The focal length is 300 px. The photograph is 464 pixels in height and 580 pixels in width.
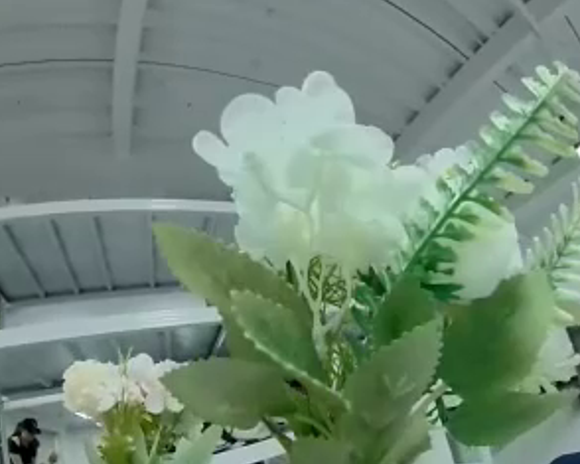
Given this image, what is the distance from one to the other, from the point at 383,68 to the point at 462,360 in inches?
87.22

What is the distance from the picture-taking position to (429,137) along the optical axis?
2147mm

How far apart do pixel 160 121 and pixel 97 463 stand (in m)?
2.029

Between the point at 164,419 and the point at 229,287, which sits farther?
the point at 164,419

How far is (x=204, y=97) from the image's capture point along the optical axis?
1859 mm

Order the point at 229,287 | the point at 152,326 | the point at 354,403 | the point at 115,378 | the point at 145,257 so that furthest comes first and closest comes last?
the point at 145,257 > the point at 152,326 > the point at 115,378 > the point at 229,287 > the point at 354,403

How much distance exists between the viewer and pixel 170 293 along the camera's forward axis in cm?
148.3

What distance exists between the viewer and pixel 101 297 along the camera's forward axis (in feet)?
4.430

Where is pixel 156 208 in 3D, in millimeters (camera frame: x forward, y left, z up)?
(1055, 457, 97)

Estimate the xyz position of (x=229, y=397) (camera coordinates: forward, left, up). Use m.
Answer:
(0.080, 0.020, -0.048)

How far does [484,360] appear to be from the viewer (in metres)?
0.075

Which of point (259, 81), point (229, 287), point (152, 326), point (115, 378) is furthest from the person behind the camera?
point (259, 81)

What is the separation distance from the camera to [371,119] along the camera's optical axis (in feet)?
7.340

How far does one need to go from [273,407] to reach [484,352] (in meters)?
0.070

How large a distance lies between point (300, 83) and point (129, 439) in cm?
206.8

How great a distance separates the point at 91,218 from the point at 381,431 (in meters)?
1.204

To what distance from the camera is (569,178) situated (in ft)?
8.949

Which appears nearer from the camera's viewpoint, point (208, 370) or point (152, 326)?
point (208, 370)

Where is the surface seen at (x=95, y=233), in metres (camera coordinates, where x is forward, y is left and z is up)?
(1.090, 0.727, 0.032)

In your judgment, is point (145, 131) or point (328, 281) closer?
point (328, 281)

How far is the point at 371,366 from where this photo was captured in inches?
2.78

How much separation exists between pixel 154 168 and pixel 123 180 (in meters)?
0.219

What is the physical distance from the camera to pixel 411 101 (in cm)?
214.3
